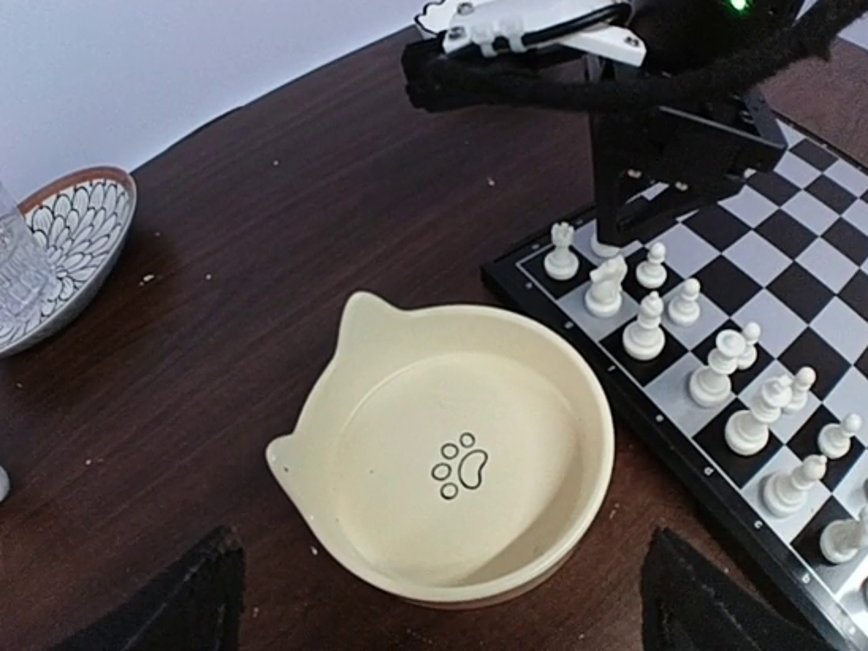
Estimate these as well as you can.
Projected onto the approach axis, the distance from the fingertips to the cream paw-print bowl at (444, 461) comes to 11 cm.
